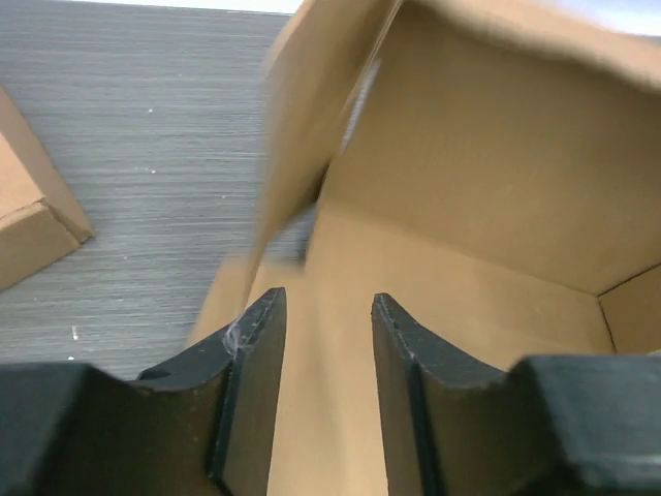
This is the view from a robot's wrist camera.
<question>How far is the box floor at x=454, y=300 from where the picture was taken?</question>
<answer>Measured from the camera, the box floor at x=454, y=300 is 312 millimeters away.</answer>
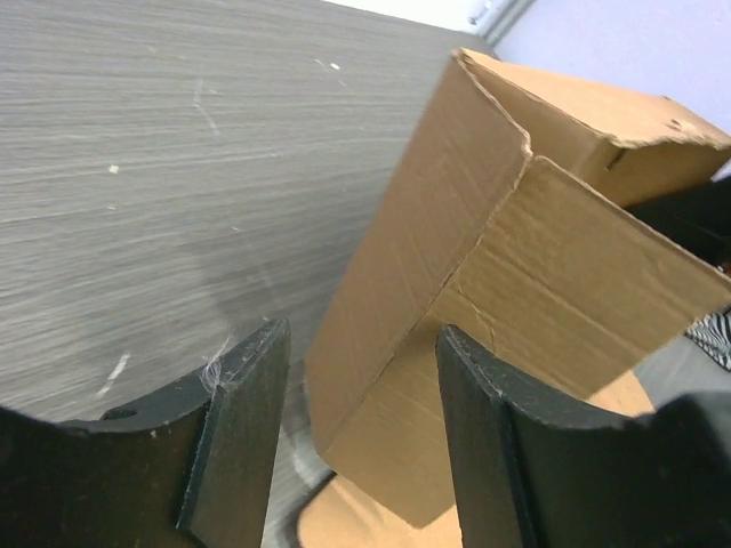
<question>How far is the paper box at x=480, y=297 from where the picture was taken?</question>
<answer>Measured from the camera, the paper box at x=480, y=297 is 138 millimeters away.</answer>
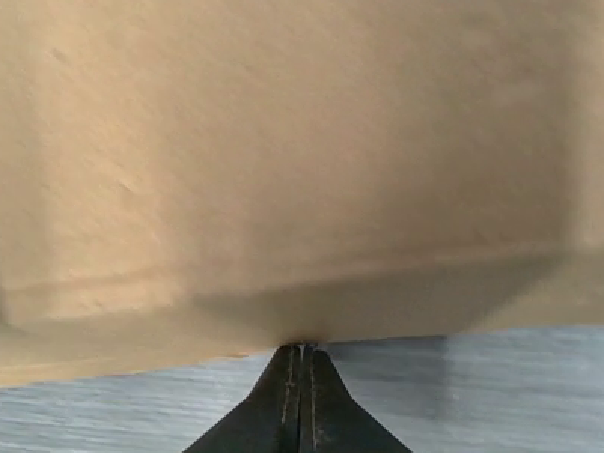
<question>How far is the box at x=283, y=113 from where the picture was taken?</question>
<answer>Measured from the camera, the box at x=283, y=113 is 90 millimeters away.</answer>
